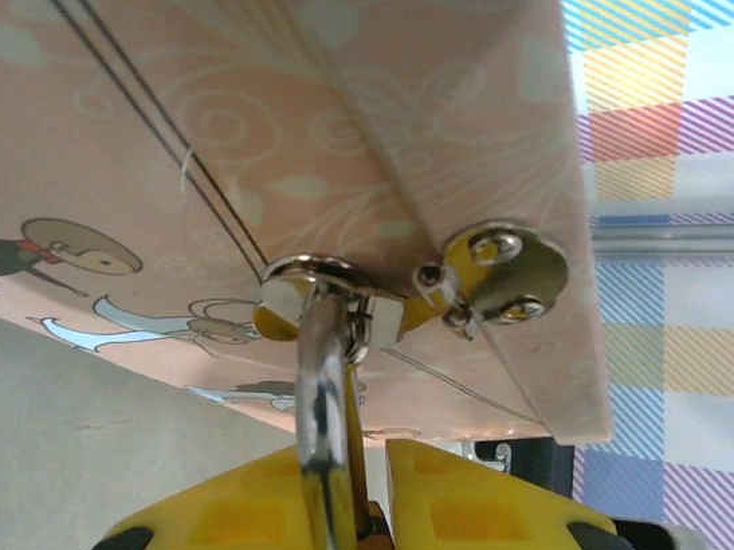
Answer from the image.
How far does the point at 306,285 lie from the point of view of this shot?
7.7 cm
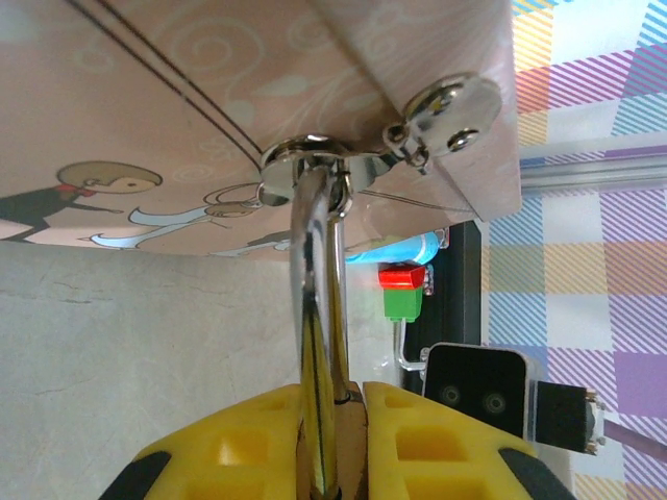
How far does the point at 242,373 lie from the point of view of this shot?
20.5 cm
